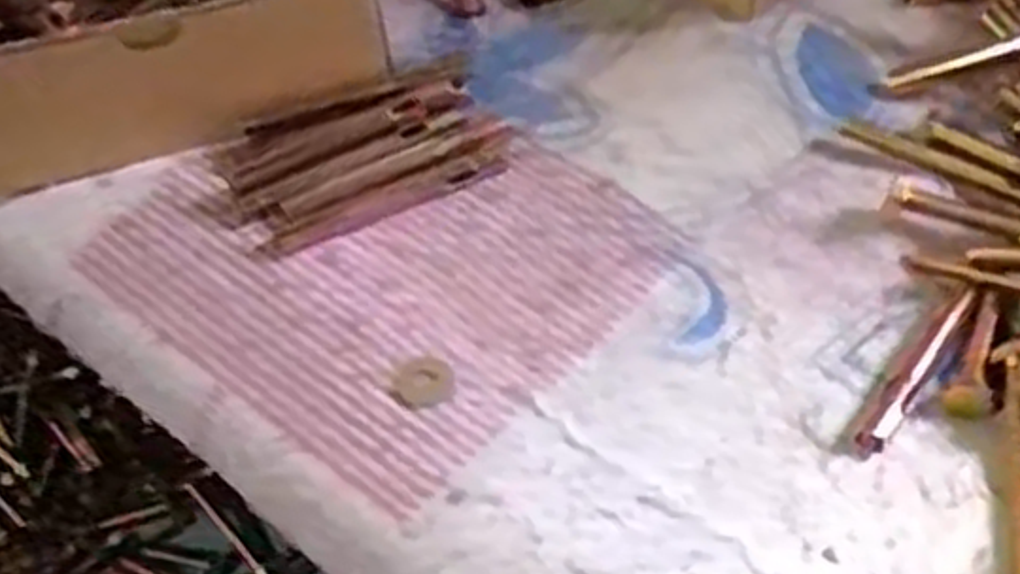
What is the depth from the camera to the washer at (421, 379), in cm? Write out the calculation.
Edge pixels: (389, 382), (455, 382)
Real span across the view: about 2.5 cm
Span in the image = 455 - 389 = 66 px
Focal length: about 1280 px
Depth = focal length * real span / span in the image = 1280 * 2.5 / 66 = 48.5 cm
